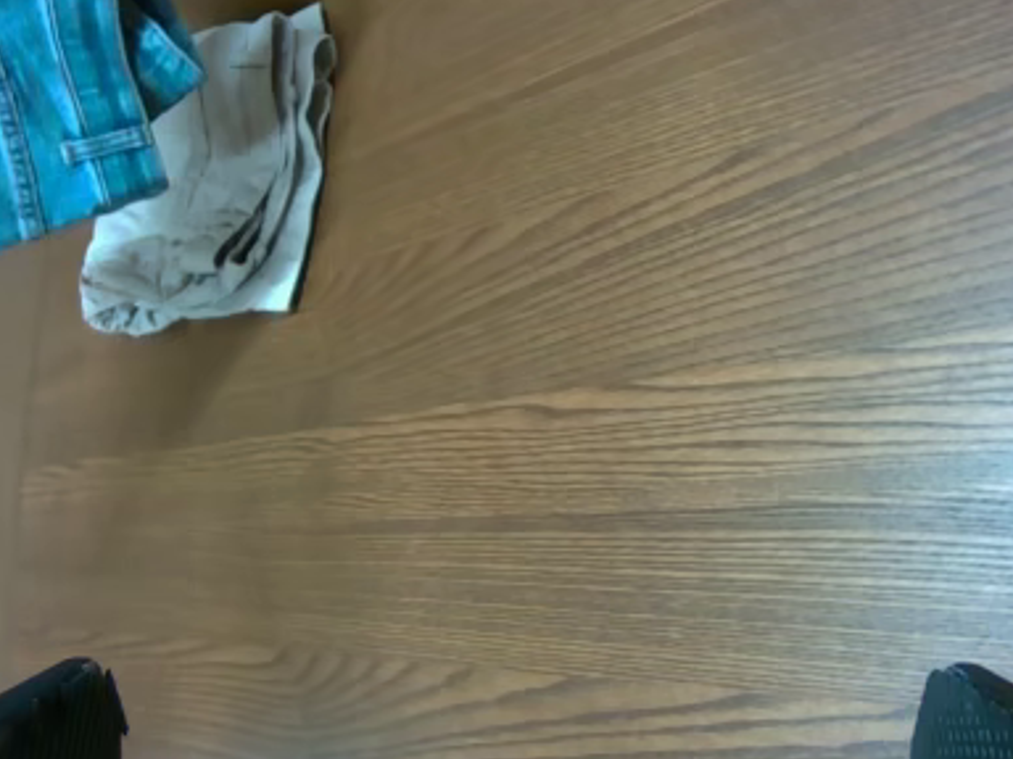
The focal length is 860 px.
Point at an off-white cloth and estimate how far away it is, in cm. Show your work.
Location: (199, 254)
Opposite edges: (182, 317), (243, 23)
Span in the image = sqrt((243 - 182)^2 + (317 - 23)^2) = 300 px
Physical span: about 25.3 cm
Depth = focal length * physical span / span in the image = 860 * 25.3 / 300 = 72.5 cm
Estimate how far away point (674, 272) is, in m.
0.48
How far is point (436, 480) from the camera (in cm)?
56.3
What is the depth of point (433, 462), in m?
0.57
